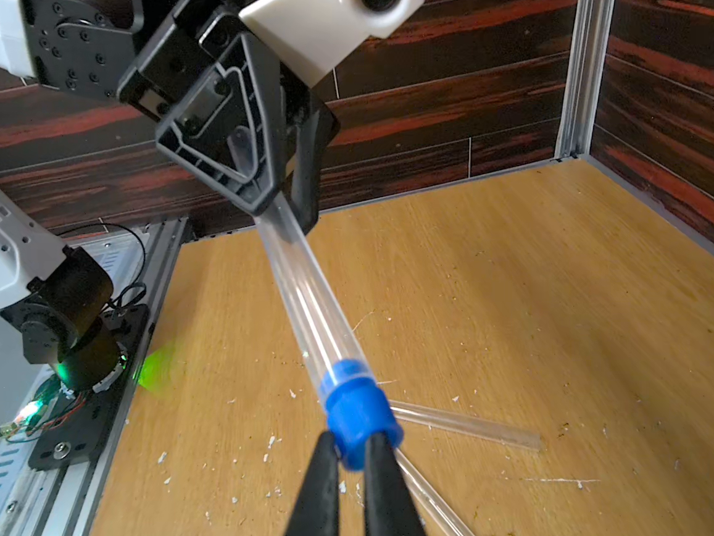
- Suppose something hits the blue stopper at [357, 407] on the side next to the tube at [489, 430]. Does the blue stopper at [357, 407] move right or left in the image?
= left
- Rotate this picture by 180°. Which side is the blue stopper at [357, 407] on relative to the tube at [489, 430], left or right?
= right
